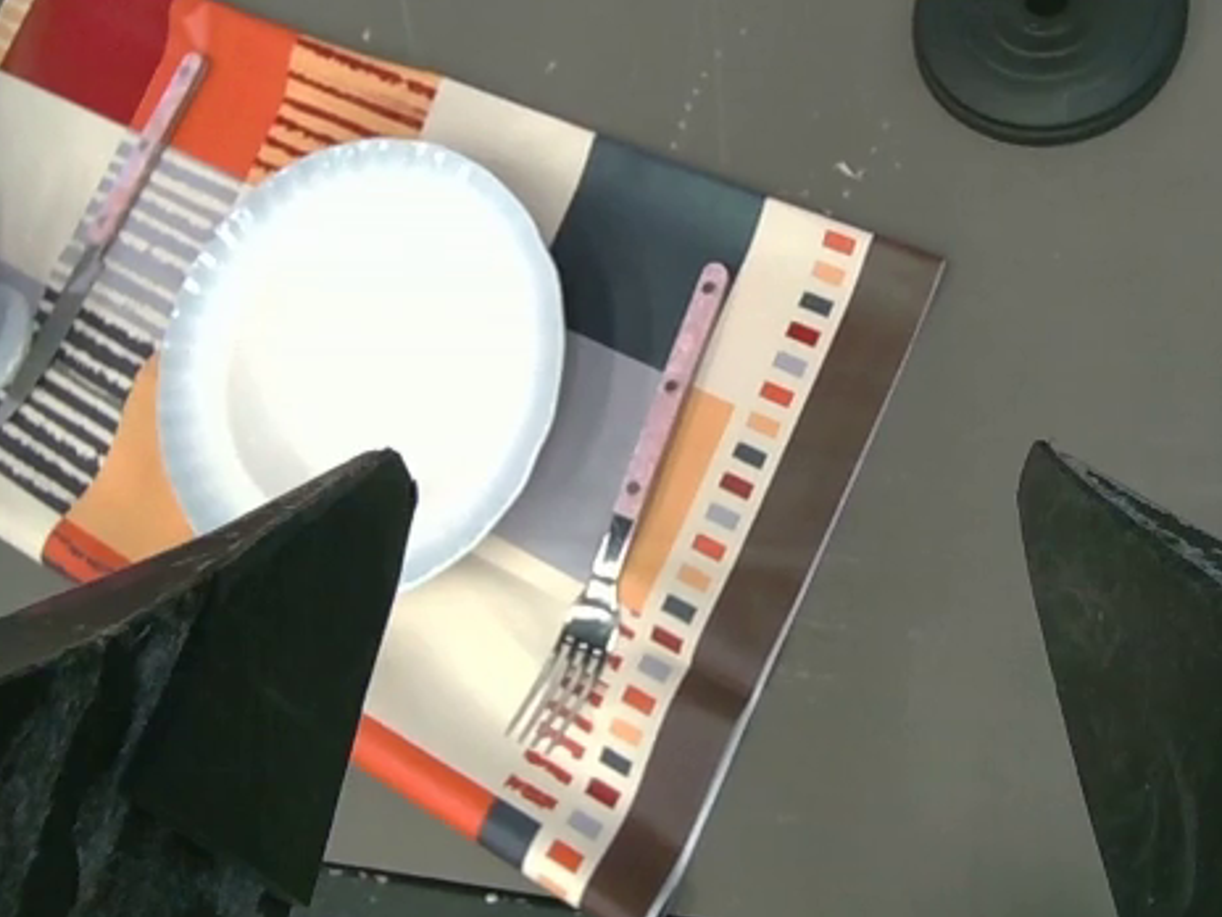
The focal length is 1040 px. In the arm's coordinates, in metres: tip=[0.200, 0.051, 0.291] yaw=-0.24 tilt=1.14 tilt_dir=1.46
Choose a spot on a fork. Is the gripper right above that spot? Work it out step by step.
Fork: pixel (567, 681)
Where the gripper would land: (917, 546)
Error right in the picture ~ -0.149 m
Error up in the picture ~ -0.054 m
Picture right, in the arm's axes = (cos(yaw), sin(yaw)) = (cos(-0.24), sin(-0.24)) = (0.971, -0.238)
Picture up, in the arm's axes = (-sin(yaw), cos(yaw)) = (0.238, 0.971)
Move = error right * picture right + error up * picture up = -0.149 * (0.971, -0.238) + (-0.054) * (0.238, 0.971) = (-0.158, -0.017) m
Target = tip + move = (0.200, 0.051) + (-0.158, -0.017) = (0.042, 0.034) m
Length of the move = sqrt((-0.158)**2 + (-0.017)**2) = 0.159 m
Lined up (within 0.02 m)? 0.159 >= 0.02, so no
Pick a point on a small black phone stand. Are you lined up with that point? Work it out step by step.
Small black phone stand: pixel (1052, 9)
Where the gripper would land: (917, 546)
Error right in the picture ~ 0.067 m
Error up in the picture ~ 0.213 m
Picture right, in the arm's axes = (cos(yaw), sin(yaw)) = (cos(-0.24), sin(-0.24)) = (0.971, -0.238)
Picture up, in the arm's axes = (-sin(yaw), cos(yaw)) = (0.238, 0.971)
Move = error right * picture right + error up * picture up = 0.067 * (0.971, -0.238) + 0.213 * (0.238, 0.971) = (0.116, 0.191) m
Target = tip + move = (0.200, 0.051) + (0.116, 0.191) = (0.316, 0.242) m
Length of the move = sqrt(0.116**2 + 0.191**2) = 0.223 m
Lined up (within 0.02 m)? 0.223 >= 0.02, so no
